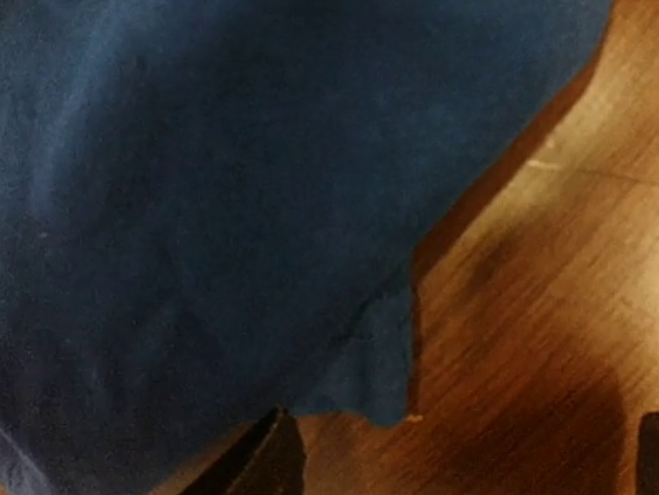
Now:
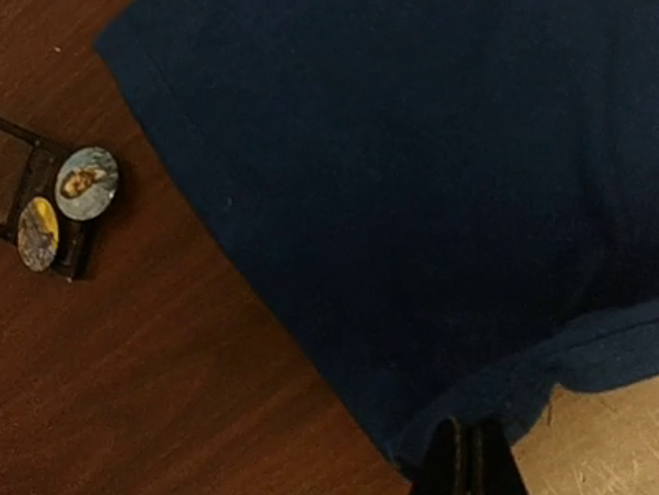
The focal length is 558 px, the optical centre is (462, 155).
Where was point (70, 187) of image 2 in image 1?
out of view
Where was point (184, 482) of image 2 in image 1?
out of view
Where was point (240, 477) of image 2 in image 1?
out of view
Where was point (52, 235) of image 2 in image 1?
out of view
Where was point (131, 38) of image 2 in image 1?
out of view
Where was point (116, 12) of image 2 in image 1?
out of view
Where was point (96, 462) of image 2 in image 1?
out of view
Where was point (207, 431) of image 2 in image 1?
out of view
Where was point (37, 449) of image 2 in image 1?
out of view
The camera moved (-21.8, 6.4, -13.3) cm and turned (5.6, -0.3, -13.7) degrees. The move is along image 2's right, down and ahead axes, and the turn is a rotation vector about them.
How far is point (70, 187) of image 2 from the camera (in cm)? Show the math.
Same point in image 1: out of view, so can't triangulate
Estimated depth ≈ 26.1 cm
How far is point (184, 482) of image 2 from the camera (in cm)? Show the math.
Same point in image 1: out of view, so can't triangulate
Estimated depth ≈ 23.3 cm
